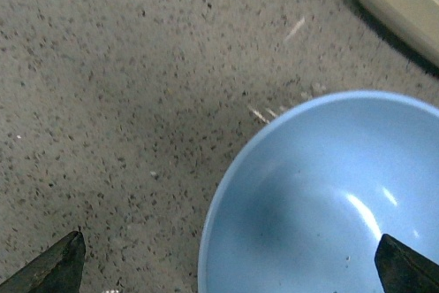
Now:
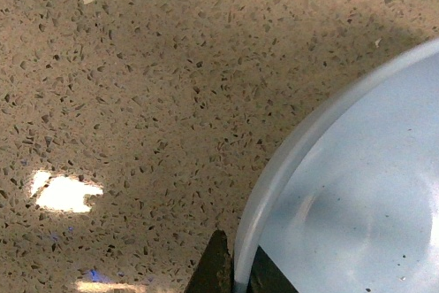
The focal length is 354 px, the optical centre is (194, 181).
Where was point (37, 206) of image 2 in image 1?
out of view
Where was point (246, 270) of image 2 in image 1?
on the gripper
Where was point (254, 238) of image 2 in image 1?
moved
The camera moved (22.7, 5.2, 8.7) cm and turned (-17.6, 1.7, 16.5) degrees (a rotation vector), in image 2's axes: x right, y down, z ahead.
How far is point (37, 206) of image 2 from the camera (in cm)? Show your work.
In image 1: out of view, so can't triangulate
Depth by eye ≈ 13.2 cm
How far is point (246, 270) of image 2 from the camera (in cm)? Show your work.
In image 1: it moves with the camera, so can't triangulate
Depth by eye ≈ 7.9 cm
